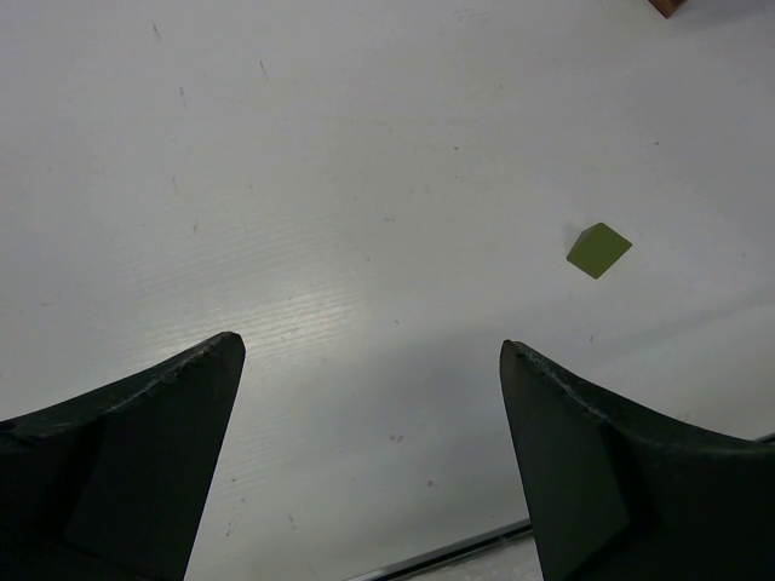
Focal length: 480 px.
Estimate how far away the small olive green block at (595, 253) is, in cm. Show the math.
True size: about 3.6 cm
Endpoints: (583, 270), (613, 230)
Size in the image = sqrt((613 - 583)^2 + (270 - 230)^2) = 50 px
Distance from the camera = focal length * true size / size in the image = 480 * 3.6 / 50 = 34.6 cm
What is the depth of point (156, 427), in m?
0.097
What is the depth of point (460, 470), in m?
0.341
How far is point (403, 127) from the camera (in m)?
0.367
